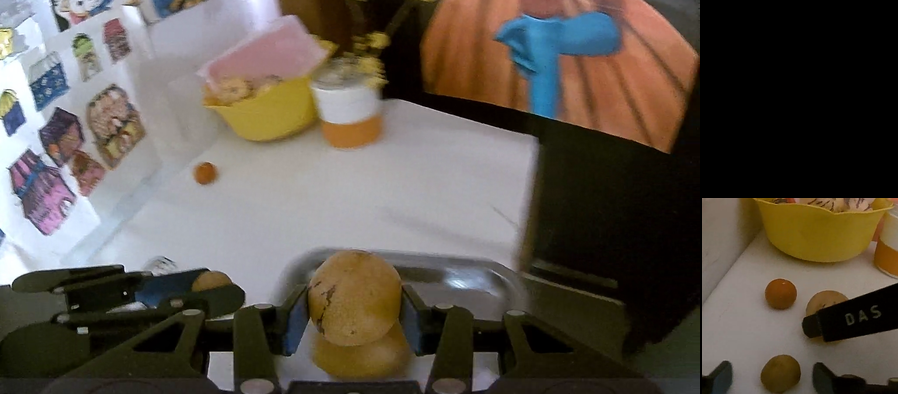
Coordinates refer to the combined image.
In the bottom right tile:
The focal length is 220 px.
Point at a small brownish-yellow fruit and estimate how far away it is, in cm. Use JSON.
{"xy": [780, 373], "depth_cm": 14.5}
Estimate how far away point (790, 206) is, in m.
0.217
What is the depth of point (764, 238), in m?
0.358
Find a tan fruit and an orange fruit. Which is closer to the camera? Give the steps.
Tan fruit: at (826, 299), depth ≈ 18.6 cm
Orange fruit: at (780, 294), depth ≈ 21.5 cm
Comparison: 18.6 < 21.5
Closer: tan fruit
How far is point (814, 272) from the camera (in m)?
0.284
